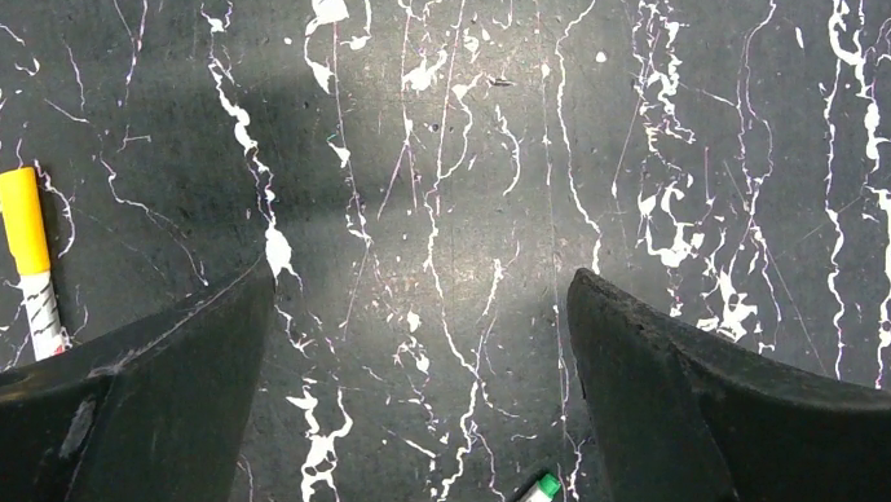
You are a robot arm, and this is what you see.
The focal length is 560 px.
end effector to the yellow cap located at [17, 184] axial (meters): 0.059
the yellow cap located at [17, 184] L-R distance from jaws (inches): 6.0 to the left
